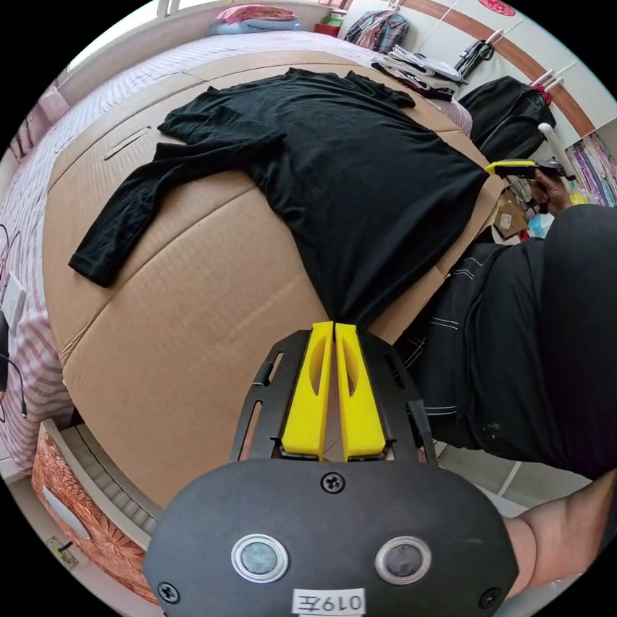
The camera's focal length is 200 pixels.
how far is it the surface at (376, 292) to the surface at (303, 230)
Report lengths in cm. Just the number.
11.6
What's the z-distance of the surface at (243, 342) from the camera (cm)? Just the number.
20.4
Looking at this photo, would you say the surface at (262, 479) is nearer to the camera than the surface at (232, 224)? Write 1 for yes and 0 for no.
1
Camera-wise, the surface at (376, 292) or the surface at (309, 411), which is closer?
surface at (309, 411)
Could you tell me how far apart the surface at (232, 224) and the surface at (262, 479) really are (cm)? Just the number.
24.5
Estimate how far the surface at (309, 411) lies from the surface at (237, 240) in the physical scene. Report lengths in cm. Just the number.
20.8
